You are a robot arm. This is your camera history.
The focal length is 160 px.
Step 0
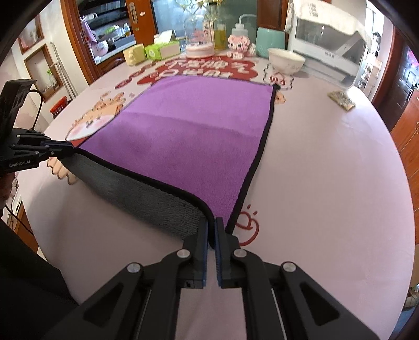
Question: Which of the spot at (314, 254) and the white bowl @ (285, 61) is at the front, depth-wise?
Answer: Should be the spot at (314, 254).

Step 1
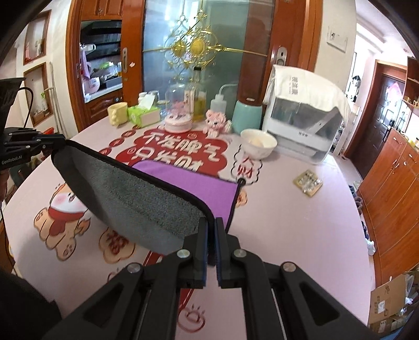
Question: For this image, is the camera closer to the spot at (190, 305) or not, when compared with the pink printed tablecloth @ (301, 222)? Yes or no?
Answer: yes

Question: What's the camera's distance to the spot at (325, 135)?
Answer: 0.412 meters from the camera.

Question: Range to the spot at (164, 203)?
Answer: About 0.137 meters.

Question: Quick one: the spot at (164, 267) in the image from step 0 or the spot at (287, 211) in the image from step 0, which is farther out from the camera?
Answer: The spot at (287, 211) in the image from step 0, it's more distant.

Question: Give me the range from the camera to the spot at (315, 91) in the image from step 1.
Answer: 0.340 meters.

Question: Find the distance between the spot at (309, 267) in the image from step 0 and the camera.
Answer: Roughly 0.127 meters.

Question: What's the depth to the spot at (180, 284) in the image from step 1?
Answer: The spot at (180, 284) in the image from step 1 sits about 0.063 meters away.

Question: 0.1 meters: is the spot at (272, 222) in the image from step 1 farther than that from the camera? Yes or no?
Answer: yes

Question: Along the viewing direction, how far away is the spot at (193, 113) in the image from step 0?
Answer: I'd estimate 0.253 meters.

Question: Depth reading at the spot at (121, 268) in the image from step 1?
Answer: I'd say 0.215 meters.

